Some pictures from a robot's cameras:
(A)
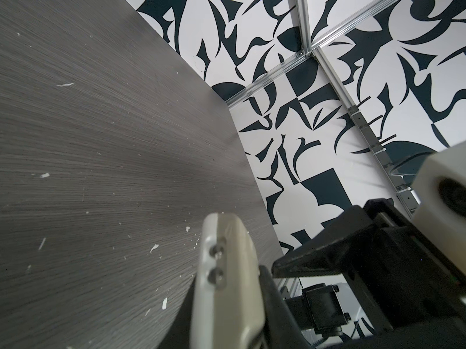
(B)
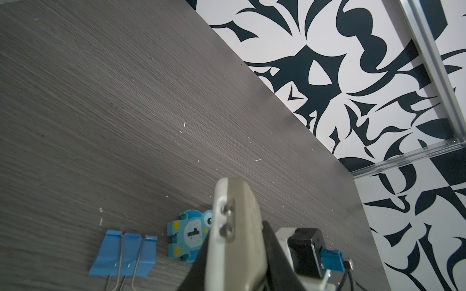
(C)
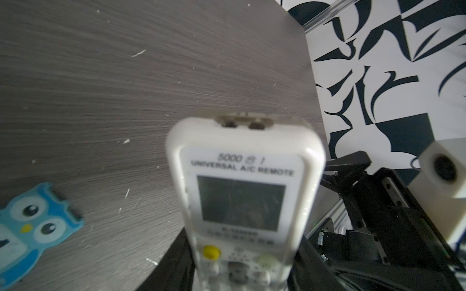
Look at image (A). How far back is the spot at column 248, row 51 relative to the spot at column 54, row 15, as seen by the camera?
19.9 inches

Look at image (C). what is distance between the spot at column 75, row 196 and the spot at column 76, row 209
0.5 inches

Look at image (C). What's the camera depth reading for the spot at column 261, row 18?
18.8 inches

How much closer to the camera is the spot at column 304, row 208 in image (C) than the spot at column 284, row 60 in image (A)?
32.0 inches

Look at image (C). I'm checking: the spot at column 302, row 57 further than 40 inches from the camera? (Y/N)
N

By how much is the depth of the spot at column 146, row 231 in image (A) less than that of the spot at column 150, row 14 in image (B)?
4.3 inches

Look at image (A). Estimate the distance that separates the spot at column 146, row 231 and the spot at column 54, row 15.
11.5 inches

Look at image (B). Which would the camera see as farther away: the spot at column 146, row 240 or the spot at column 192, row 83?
The spot at column 192, row 83

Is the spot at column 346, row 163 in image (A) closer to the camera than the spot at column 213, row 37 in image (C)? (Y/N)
N

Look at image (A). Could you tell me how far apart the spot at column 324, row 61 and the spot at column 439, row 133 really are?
18.1 inches

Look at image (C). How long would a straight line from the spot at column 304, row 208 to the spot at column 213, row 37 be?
14.0 inches

